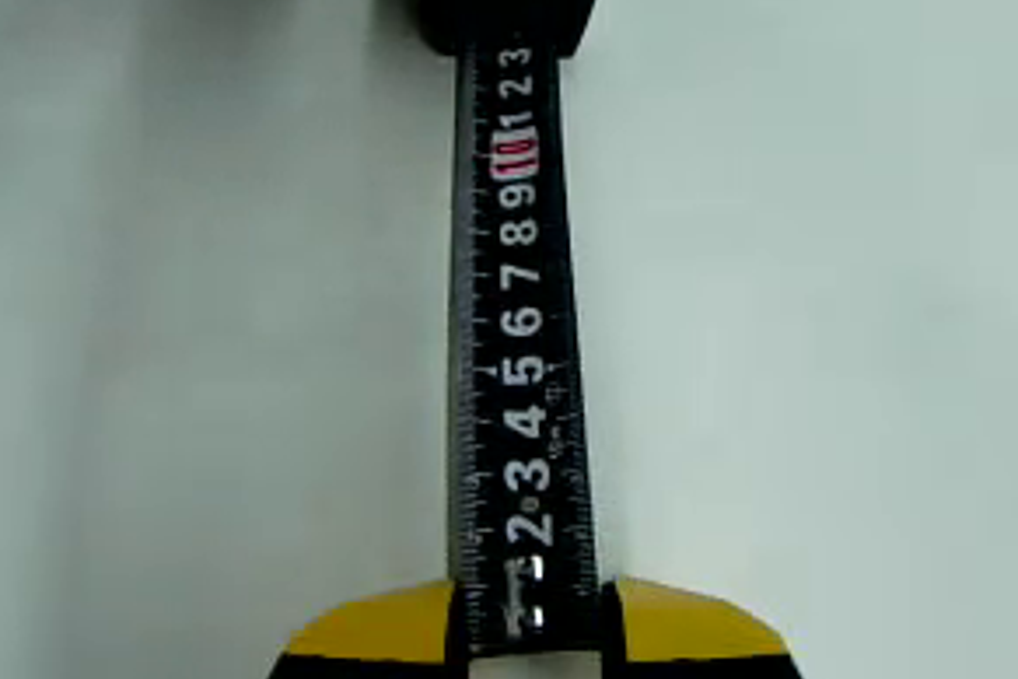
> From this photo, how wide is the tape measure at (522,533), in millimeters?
roughly 22 mm
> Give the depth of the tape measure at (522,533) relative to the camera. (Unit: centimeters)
Roughly 11.6 cm.
